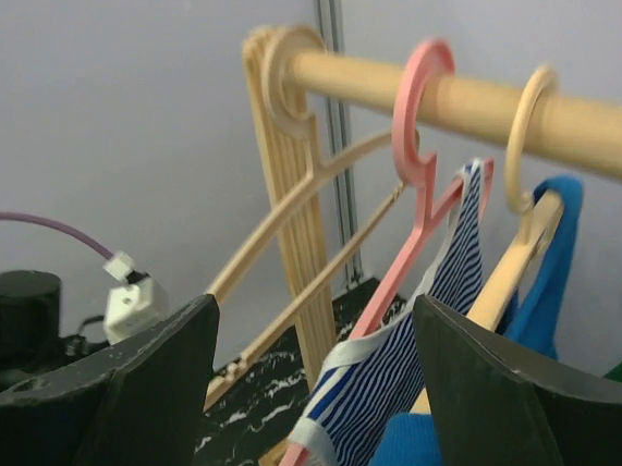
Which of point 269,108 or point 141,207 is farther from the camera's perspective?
point 141,207

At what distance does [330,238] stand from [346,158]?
514 mm

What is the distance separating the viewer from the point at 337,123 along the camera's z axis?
30.23 inches

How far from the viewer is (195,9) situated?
583mm

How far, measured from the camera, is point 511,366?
8.0 centimetres

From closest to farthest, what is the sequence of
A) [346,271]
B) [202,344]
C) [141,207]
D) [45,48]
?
1. [202,344]
2. [45,48]
3. [141,207]
4. [346,271]

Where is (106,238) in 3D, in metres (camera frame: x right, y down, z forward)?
(-0.309, 0.009, 0.643)

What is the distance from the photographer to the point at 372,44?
641 millimetres

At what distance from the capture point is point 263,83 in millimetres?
299

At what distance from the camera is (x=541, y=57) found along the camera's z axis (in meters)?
0.443

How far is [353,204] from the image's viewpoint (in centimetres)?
87.3

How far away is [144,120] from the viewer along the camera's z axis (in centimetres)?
60.3

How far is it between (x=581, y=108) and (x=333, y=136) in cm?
62.0

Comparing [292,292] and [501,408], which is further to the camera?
[292,292]

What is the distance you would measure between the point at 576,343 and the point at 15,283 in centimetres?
65.1

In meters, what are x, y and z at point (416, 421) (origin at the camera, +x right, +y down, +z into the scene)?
(0.043, 0.077, 0.171)

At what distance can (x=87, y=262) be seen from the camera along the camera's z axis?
64.3cm

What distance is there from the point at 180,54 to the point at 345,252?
372 mm

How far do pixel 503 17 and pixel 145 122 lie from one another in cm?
47.0

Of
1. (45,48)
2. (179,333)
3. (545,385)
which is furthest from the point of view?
(45,48)

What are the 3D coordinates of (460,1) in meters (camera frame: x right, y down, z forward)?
(0.172, -0.267, 0.494)

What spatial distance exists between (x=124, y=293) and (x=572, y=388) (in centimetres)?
36.3

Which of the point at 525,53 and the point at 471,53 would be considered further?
the point at 471,53
